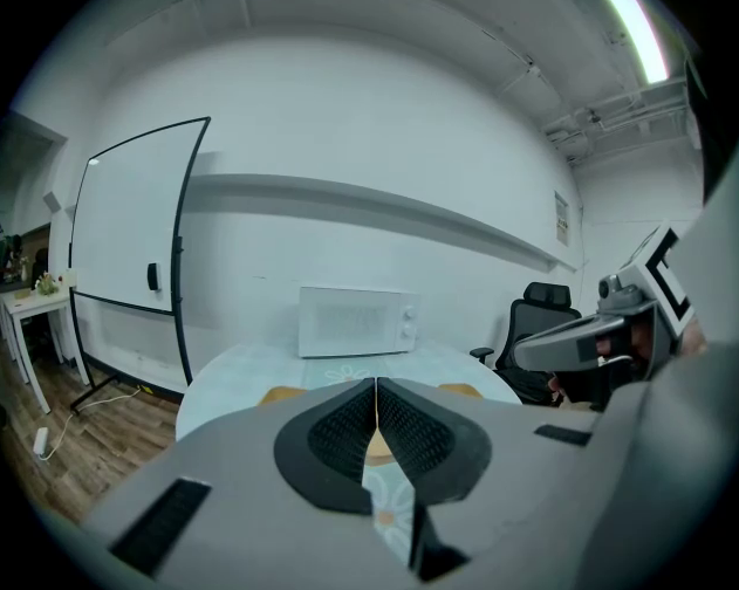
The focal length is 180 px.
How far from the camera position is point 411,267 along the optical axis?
1.059 m

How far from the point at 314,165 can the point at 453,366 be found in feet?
3.524

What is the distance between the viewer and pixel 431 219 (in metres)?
1.049

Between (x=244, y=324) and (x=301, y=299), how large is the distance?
606 mm

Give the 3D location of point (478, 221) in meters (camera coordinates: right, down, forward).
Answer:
(0.696, -0.468, 0.972)

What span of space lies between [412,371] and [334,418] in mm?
580

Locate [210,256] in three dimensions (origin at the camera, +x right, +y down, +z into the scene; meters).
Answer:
(-0.879, -0.205, 0.773)

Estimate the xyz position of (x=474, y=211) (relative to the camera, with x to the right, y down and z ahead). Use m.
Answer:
(0.660, -0.524, 0.944)

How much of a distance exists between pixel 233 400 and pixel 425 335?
1.082 metres

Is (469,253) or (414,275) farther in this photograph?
(469,253)

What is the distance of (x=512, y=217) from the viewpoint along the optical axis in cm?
103.5

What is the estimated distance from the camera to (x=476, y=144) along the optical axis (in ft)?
2.912

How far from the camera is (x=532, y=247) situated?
1.188 meters

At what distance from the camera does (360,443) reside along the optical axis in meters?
0.080

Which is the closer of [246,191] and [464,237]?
[246,191]

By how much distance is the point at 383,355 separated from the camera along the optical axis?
685 millimetres

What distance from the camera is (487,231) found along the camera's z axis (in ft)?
3.617

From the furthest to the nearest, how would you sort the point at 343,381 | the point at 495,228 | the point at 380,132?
the point at 495,228, the point at 380,132, the point at 343,381

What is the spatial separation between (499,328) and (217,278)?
209.7 centimetres

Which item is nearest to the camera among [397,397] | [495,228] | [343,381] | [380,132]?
[397,397]

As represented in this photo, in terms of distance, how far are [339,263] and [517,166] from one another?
1.661 m

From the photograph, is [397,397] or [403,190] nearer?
[397,397]

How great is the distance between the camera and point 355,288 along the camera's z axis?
0.606 meters
